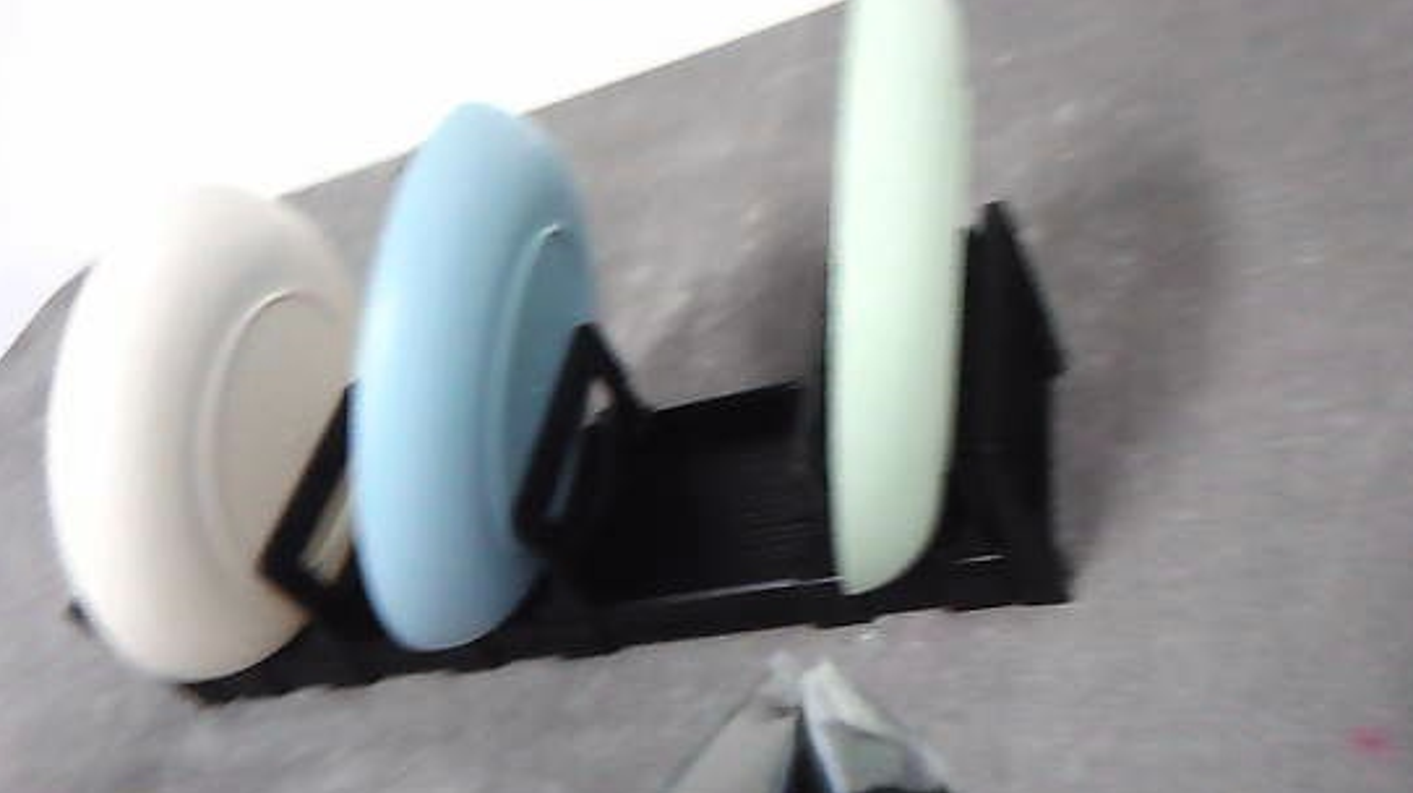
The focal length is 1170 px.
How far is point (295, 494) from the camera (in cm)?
47.3
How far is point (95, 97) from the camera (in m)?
0.848
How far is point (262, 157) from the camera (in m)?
0.877
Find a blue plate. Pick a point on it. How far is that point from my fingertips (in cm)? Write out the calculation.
Where the fingertips would meet: pixel (801, 698), depth ≈ 13.4 cm
Blue plate: pixel (478, 298), depth ≈ 35.2 cm
Forward = object depth − fingertip depth = 35.2 − 13.4 = 21.8 cm
Right of the fingertips ≈ -9.7 cm
Down from the fingertips ≈ -7.8 cm
Straight-line distance = √(forward² + right² + down²) = √(21.8² + (-9.7)² + (-7.8)²) = 25.1 cm
